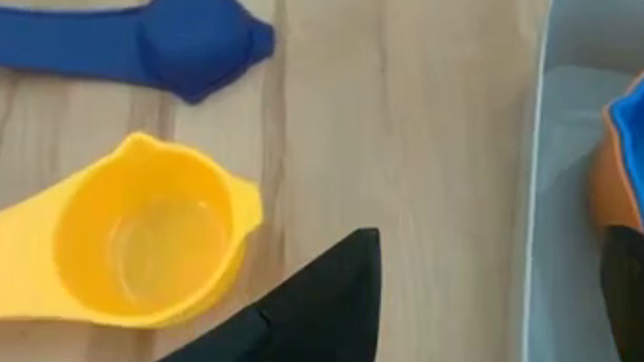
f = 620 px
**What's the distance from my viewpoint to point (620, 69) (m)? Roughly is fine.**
0.26 m

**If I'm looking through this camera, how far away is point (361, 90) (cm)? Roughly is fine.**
28 cm

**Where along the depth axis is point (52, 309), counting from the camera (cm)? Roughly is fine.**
22 cm

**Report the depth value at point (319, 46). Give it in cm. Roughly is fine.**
29 cm

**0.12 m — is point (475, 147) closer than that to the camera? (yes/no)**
no

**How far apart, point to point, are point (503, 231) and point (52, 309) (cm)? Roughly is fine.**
16 cm

